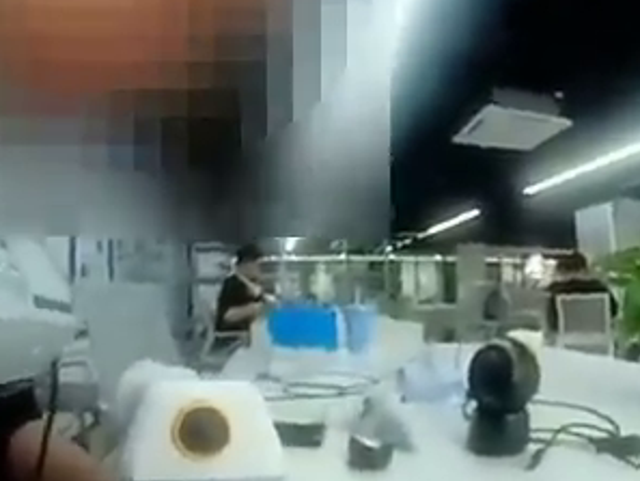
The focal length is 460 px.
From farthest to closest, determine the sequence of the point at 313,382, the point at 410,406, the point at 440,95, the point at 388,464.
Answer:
1. the point at 440,95
2. the point at 313,382
3. the point at 410,406
4. the point at 388,464

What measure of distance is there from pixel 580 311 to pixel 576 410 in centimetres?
295.7

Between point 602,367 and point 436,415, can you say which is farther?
point 602,367

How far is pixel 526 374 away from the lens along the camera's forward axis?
1.845 feet

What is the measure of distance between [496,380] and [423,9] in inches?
106.82

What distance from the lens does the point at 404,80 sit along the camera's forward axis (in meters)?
3.54

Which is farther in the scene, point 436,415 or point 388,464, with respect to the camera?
point 436,415

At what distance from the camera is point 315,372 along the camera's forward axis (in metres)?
1.11

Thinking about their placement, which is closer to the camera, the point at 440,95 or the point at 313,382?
the point at 313,382

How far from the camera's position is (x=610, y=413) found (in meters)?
0.62

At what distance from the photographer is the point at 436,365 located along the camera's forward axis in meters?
0.81

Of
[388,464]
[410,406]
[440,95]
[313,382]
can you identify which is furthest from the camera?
[440,95]

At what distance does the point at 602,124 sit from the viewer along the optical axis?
11.796 feet

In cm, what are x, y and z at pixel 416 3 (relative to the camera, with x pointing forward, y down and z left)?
(256.8, -150.0, -65.6)

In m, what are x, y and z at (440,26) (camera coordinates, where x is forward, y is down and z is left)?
(2.795, -1.455, -0.854)

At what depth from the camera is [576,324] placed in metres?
3.16

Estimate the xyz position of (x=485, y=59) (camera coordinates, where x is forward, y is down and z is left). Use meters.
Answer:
(3.088, -1.376, -1.268)

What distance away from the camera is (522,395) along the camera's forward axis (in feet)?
1.80

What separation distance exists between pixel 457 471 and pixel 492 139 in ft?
13.48

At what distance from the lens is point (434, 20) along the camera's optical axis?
2.73m

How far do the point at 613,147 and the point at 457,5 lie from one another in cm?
237.9

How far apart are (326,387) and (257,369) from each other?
0.27m

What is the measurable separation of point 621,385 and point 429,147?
4.15 meters
